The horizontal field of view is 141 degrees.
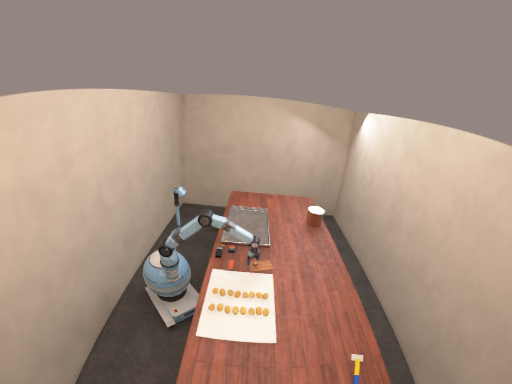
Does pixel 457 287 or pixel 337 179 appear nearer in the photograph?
pixel 457 287

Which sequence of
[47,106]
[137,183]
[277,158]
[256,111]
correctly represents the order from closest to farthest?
[47,106] < [137,183] < [256,111] < [277,158]

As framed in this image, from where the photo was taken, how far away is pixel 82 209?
1471 mm

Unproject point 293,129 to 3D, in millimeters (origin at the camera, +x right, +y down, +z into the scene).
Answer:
(737, -1228, 3923)

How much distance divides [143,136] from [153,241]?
1.70m

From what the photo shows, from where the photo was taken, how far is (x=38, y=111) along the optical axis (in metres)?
0.81

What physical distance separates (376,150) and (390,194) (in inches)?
32.35

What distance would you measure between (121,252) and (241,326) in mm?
1834

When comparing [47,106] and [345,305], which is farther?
[345,305]

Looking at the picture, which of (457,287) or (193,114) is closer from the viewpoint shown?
(457,287)

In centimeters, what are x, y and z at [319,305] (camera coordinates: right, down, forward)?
(51.7, 92.3, 146.8)

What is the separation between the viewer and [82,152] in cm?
140.9

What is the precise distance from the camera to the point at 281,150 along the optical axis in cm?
409.7

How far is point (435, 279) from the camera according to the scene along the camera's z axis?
1.43 metres

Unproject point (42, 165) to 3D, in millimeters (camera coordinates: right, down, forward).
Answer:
(-1585, -197, 952)

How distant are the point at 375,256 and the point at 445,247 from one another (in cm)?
136.1

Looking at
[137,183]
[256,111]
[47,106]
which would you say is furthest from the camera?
[256,111]

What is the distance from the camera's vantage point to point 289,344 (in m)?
1.14

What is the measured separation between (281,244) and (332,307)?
0.93 meters

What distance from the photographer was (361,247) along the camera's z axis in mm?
3150

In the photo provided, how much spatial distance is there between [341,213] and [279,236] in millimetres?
2380

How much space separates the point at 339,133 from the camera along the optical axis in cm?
391.5

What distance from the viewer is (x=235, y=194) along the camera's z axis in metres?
3.35
